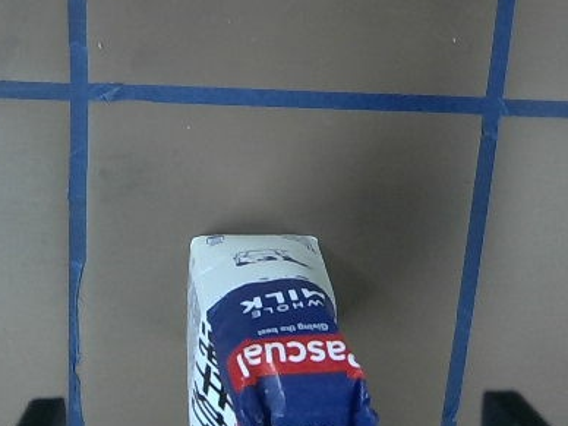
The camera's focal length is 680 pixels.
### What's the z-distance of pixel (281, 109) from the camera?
38.7 cm

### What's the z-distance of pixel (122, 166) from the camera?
38.5 cm

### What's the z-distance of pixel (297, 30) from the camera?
37.5 cm

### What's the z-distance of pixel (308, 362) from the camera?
24.9 cm

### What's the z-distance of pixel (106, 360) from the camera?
42.0 cm

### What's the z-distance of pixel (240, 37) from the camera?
37.2 cm

